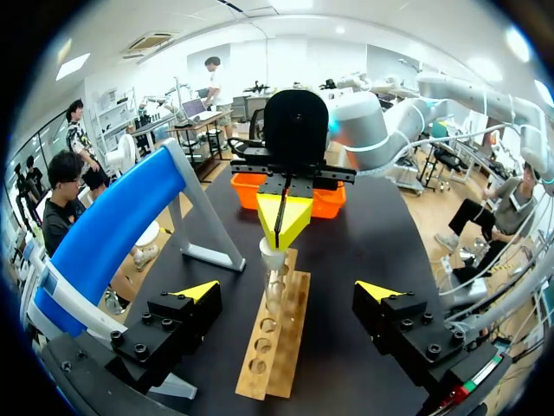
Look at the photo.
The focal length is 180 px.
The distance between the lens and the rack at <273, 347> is 188mm.
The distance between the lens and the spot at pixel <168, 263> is 364mm.
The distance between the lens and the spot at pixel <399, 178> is 1878mm.
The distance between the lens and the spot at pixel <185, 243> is 371mm.
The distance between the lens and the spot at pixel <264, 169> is 198mm.
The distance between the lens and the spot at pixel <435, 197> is 1919mm.
